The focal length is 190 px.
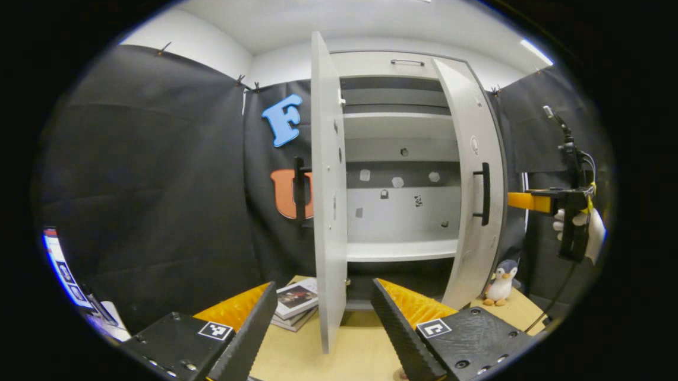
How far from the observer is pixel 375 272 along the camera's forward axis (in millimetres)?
710

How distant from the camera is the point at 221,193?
81.5 cm

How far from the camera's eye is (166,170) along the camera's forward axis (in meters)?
0.520

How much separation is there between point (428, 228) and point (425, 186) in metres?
0.193

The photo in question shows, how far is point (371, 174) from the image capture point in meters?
0.726

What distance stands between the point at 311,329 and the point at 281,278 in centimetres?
59.6

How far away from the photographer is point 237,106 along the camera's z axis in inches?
34.94

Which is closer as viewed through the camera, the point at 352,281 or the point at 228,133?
the point at 352,281

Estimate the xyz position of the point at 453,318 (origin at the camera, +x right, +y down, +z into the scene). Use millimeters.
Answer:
(61, 73, 62)

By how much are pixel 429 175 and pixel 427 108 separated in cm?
33.4

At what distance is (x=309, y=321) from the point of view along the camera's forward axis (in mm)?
527

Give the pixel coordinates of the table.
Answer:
[356,357]

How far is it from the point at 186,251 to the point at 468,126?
110.3 cm

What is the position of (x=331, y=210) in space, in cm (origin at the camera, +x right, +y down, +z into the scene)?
(-1.1, 3.4, 28.7)

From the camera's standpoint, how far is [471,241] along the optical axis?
369 mm

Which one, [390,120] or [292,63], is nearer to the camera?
[390,120]

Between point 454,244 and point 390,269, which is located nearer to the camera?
point 454,244

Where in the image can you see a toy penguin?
(502, 283)

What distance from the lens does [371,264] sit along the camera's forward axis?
0.711 m
